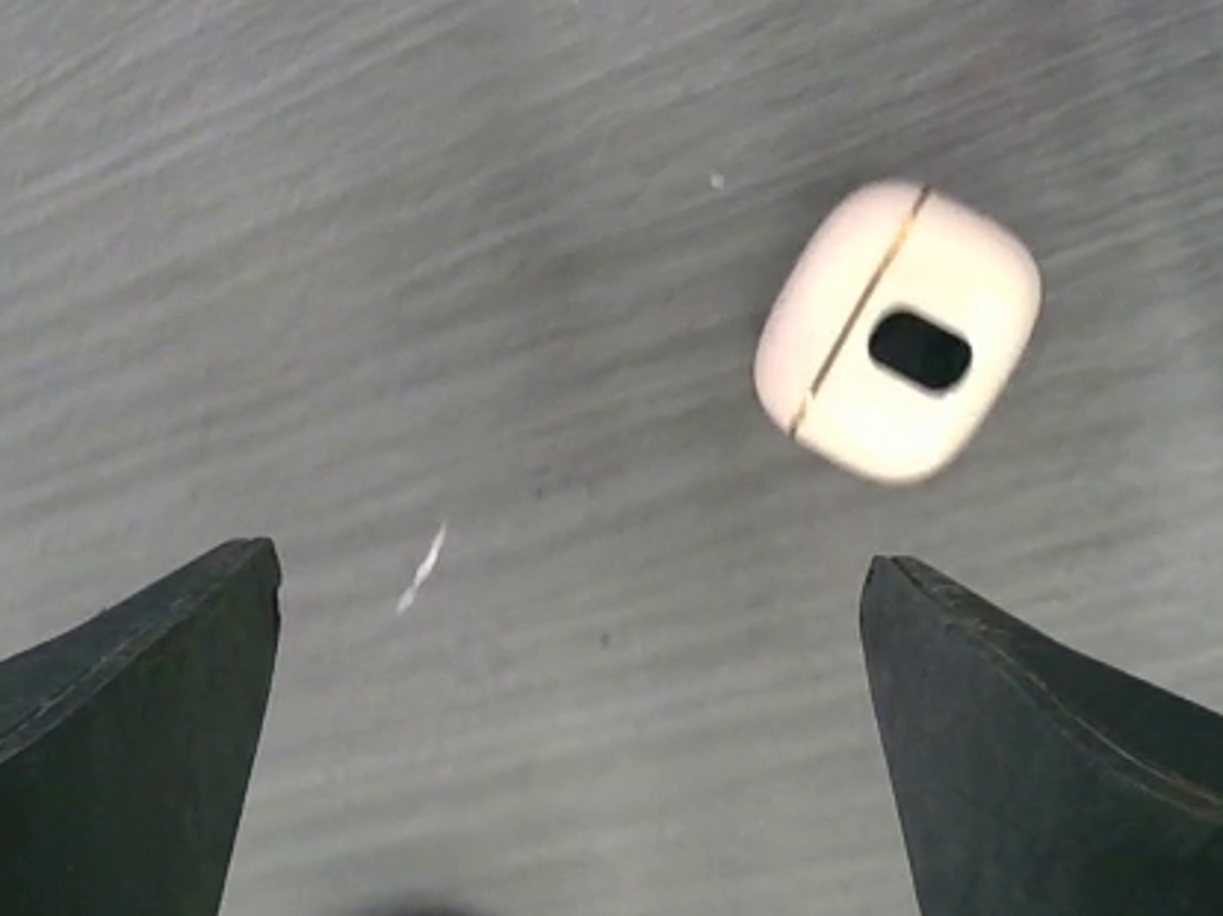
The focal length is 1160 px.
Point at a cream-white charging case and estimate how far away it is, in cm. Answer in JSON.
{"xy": [899, 326], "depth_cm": 21.0}
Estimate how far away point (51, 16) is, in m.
0.285
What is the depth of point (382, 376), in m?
0.270
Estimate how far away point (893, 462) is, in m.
0.219
